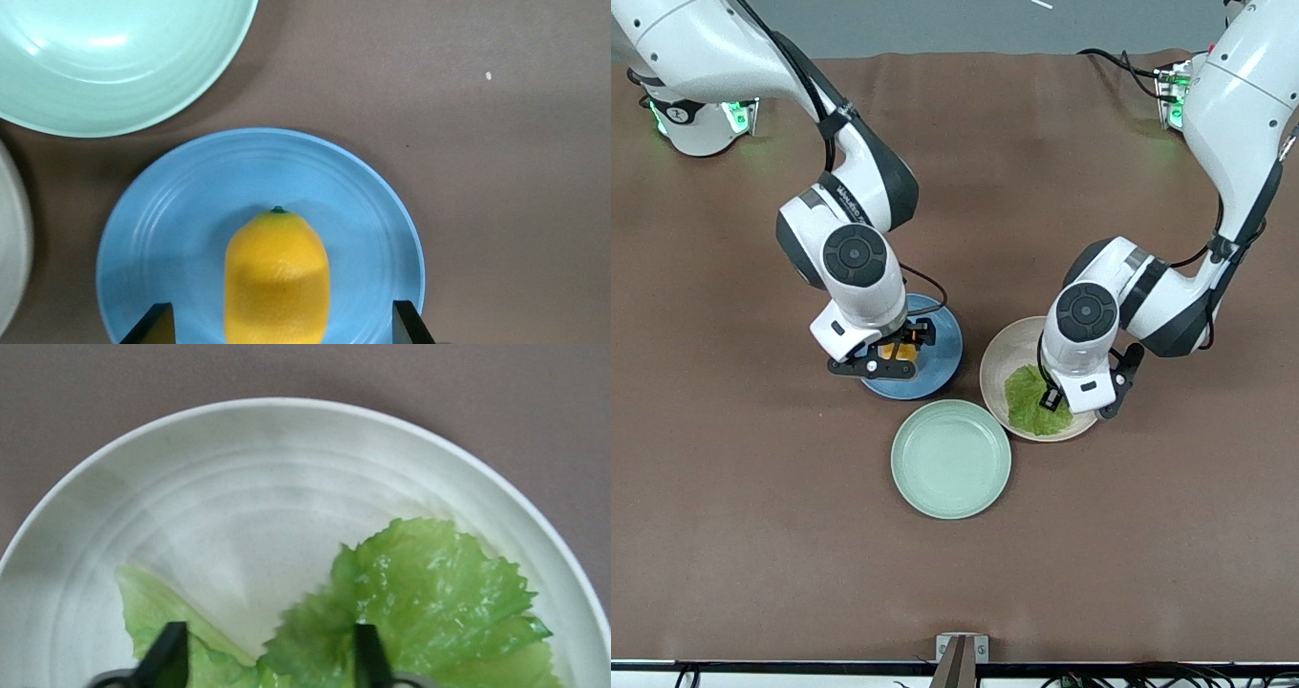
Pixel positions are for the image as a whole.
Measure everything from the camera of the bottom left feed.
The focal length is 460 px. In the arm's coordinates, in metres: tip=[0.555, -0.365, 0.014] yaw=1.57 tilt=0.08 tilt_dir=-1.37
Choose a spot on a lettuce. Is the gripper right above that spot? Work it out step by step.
Lettuce: pixel (414, 608)
Spot straight below the gripper: (271, 660)
Offset right in the picture ≈ 0.049 m
Offset up in the picture ≈ 0.024 m
Picture right, in the arm's axes = (cos(yaw), sin(yaw)) = (cos(1.57), sin(1.57)) = (0.001, 1.000)
Picture up, in the arm's axes = (-sin(yaw), cos(yaw)) = (-1.000, 0.001)
Move = offset right × picture right + offset up × picture up = 0.049 × (0.001, 1.000) + 0.024 × (-1.000, 0.001) = (-0.024, 0.049) m
Target = tip + move = (0.555, -0.365) + (-0.024, 0.049) = (0.531, -0.316) m
Length of the move = √((-0.024)² + 0.049²) = 0.055 m
Lined up (within 0.02 m)? 0.055 ≥ 0.02, so no
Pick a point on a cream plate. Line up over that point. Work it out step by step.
Cream plate: pixel (223, 459)
Spot straight below the gripper: (271, 660)
Offset right in the picture ≈ -0.015 m
Offset up in the picture ≈ 0.072 m
Picture right, in the arm's axes = (cos(yaw), sin(yaw)) = (cos(1.57), sin(1.57)) = (0.001, 1.000)
Picture up, in the arm's axes = (-sin(yaw), cos(yaw)) = (-1.000, 0.001)
Move = offset right × picture right + offset up × picture up = -0.015 × (0.001, 1.000) + 0.072 × (-1.000, 0.001) = (-0.072, -0.015) m
Target = tip + move = (0.555, -0.365) + (-0.072, -0.015) = (0.483, -0.380) m
Length of the move = √((-0.072)² + (-0.015)²) = 0.074 m
Lined up before moving (within 0.02 m)? 0.074 ≥ 0.02, so no
